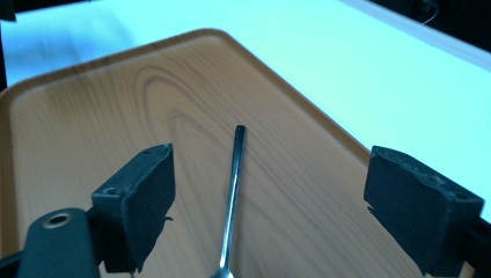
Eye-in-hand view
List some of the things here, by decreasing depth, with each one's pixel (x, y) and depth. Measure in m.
metal spoon: [234, 185]; 0.205 m
brown wooden tray: [303, 212]; 0.190 m

